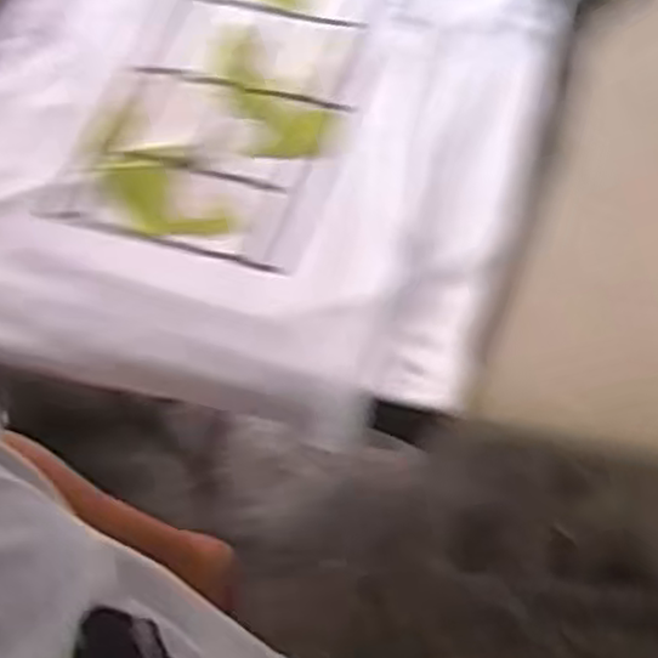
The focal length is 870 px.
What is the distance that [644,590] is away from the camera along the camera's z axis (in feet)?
4.42

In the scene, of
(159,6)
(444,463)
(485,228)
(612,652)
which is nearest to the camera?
(485,228)

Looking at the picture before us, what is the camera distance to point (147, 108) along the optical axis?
903mm

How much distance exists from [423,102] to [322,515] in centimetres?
83.9

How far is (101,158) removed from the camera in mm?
868

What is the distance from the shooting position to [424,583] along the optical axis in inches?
55.00

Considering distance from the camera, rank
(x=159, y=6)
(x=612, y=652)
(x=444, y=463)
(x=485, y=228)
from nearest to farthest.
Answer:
1. (x=485, y=228)
2. (x=159, y=6)
3. (x=612, y=652)
4. (x=444, y=463)

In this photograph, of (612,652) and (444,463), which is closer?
(612,652)

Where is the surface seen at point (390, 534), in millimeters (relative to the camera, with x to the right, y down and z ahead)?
(104, 340, 1439)

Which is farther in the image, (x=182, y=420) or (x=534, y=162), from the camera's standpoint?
(x=182, y=420)

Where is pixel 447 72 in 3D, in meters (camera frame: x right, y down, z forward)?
(0.119, -0.259, 0.857)

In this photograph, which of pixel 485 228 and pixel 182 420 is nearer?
pixel 485 228

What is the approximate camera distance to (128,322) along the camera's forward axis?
0.77m

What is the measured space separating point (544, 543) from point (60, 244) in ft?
3.07

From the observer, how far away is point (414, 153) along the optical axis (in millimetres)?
816

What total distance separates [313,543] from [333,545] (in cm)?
3.3

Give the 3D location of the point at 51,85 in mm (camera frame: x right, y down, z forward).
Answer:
(-285, -254, 933)

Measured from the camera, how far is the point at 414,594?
139.3cm

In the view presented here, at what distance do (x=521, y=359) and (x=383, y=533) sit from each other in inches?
30.84

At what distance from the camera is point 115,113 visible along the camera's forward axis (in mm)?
892

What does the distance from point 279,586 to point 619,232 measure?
925 mm

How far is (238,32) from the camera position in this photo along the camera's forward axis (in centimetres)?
93.5

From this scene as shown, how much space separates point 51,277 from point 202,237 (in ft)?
0.46
